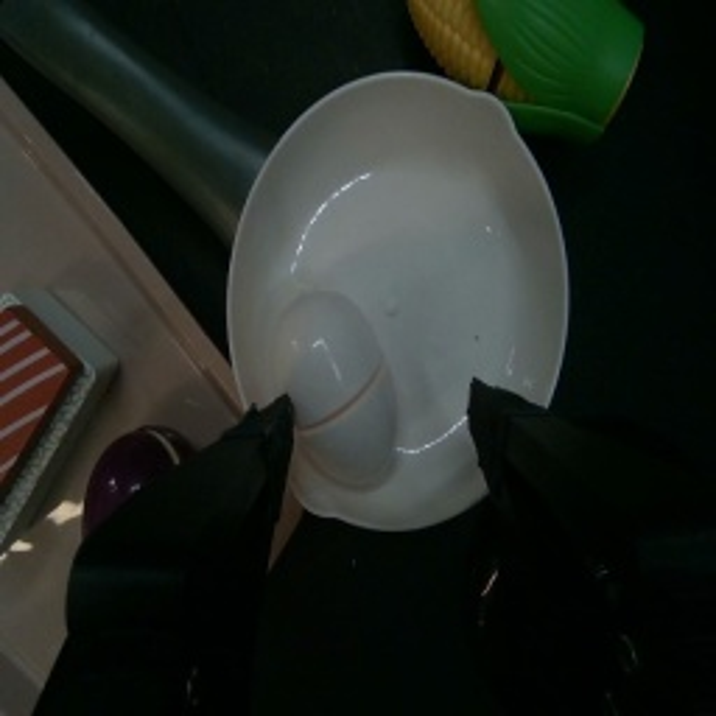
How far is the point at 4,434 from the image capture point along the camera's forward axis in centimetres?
18.9

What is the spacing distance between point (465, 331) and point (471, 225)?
0.03 meters

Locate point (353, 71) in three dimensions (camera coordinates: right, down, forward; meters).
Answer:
(-0.003, -0.096, 0.196)

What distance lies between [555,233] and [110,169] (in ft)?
0.65

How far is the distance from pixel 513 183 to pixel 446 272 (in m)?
0.04

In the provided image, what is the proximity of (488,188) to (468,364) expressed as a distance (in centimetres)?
5.2

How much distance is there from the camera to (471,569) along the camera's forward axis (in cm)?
20.8

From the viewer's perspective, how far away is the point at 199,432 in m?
0.22

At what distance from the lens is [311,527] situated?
208 mm

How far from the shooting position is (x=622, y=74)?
0.15 metres

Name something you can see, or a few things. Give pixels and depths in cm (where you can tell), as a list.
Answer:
- egg [337,362]
- white bowl [448,253]: 17.5 cm

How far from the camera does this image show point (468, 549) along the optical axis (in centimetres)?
20.7

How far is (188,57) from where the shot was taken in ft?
0.65

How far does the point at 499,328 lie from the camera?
0.17 m

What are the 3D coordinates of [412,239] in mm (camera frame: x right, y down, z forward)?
(21, -35, 175)
